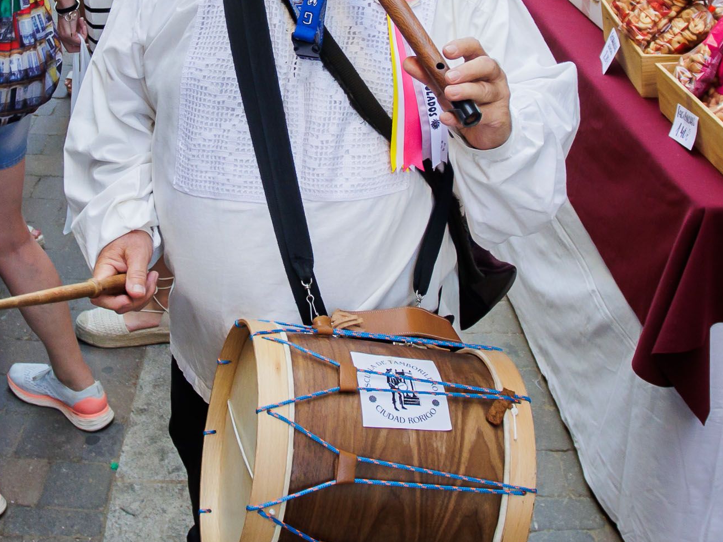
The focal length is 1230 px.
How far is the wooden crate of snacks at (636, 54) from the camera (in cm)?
293.2
